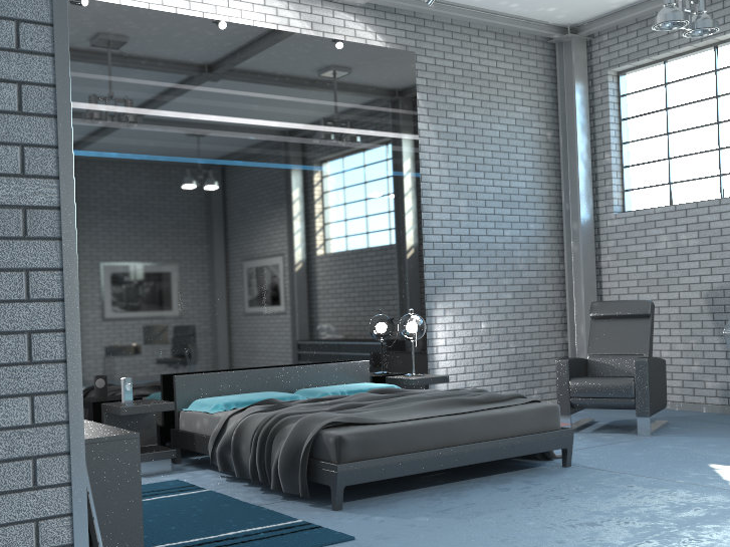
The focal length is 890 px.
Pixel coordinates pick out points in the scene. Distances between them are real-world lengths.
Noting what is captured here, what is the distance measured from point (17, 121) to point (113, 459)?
1560 mm

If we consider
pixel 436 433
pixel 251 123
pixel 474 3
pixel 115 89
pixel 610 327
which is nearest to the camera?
pixel 436 433

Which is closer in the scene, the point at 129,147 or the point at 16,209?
the point at 16,209

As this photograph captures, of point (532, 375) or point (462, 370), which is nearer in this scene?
point (462, 370)

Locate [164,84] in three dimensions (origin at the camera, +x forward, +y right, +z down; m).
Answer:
(6.93, -1.57, -1.47)

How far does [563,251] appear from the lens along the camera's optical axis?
383 inches

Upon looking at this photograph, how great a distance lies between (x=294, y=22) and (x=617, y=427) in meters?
4.51

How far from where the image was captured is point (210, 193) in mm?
7110

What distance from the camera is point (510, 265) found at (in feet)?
30.3

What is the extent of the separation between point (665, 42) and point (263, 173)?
4323 millimetres

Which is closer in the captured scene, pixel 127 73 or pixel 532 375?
pixel 127 73

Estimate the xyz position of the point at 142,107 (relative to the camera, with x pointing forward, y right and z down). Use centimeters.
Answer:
(681, -171, -127)

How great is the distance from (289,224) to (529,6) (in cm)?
341

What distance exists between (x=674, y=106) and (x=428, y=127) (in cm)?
251

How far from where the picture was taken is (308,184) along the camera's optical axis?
302 inches

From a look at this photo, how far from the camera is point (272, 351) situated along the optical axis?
7357mm

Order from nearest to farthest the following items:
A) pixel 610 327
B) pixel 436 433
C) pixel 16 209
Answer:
1. pixel 16 209
2. pixel 436 433
3. pixel 610 327

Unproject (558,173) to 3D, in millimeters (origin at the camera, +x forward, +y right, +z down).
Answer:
(9739, 2079, -1076)

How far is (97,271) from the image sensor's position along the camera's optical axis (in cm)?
653

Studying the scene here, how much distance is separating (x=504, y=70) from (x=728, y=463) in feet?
16.0

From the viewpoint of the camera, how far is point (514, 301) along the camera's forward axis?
9244 millimetres

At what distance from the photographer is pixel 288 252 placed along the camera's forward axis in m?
7.51

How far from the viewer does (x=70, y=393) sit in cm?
205
